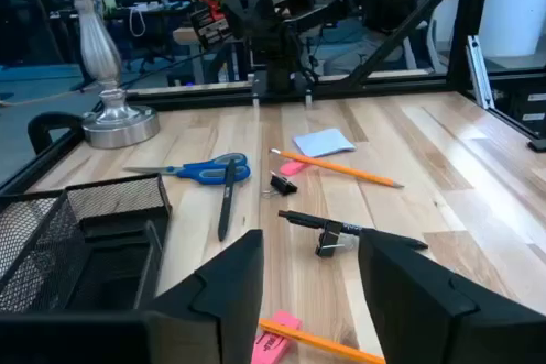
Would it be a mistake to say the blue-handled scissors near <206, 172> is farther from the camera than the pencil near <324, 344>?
No
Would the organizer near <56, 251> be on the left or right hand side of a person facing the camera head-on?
Right
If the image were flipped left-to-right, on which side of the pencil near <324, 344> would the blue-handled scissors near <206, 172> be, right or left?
Right
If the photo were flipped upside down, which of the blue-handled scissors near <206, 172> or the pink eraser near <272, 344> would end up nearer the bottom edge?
The blue-handled scissors
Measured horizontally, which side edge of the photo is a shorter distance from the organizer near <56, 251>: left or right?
Left
